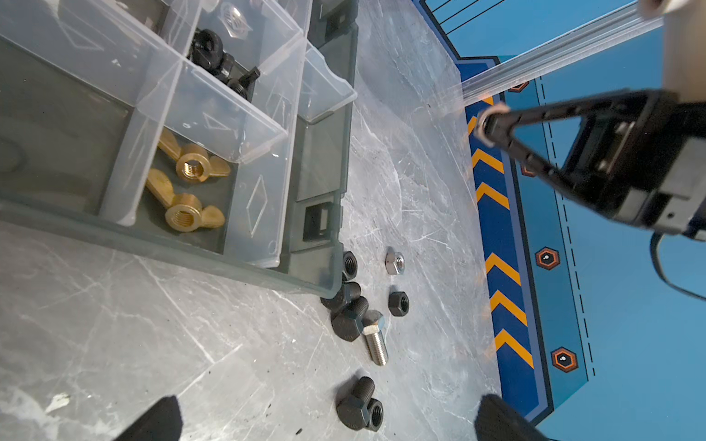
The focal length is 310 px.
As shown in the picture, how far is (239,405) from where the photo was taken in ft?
0.61

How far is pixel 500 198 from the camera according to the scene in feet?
2.52

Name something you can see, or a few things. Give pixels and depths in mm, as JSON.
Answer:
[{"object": "silver screw", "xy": [375, 344], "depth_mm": 295}]

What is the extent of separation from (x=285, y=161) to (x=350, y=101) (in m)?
0.11

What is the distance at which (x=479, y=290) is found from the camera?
0.64 metres

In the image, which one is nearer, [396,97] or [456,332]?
[396,97]

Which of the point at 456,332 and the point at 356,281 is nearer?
the point at 356,281

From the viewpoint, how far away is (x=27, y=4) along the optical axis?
0.372 ft

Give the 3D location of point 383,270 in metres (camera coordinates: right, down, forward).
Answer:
(0.032, 0.053, 0.351)

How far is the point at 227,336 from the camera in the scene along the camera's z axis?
18.7 cm

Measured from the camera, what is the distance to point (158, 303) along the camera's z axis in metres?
0.16

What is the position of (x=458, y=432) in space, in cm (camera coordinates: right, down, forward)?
(15.1, 28.6, 44.6)

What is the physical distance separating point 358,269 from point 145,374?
20.2 centimetres

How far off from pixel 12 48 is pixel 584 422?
35.40 inches

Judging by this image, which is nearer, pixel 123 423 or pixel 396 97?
pixel 123 423

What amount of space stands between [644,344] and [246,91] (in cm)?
78.4

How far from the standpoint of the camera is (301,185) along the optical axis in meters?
0.26

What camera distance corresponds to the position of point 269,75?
0.718ft
